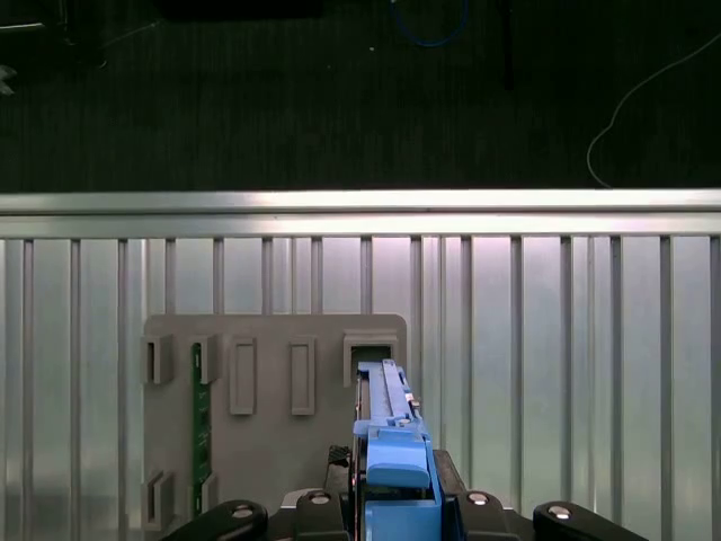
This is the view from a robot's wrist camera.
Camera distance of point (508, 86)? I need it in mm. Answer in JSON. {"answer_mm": 1130}
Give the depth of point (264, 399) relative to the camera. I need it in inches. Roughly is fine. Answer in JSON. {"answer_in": 14}
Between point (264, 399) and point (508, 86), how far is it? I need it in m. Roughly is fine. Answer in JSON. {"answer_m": 1.08}
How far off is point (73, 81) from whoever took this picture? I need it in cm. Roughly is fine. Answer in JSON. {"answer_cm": 114}
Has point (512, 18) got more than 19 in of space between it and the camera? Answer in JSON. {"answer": true}
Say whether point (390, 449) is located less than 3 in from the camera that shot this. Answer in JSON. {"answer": false}
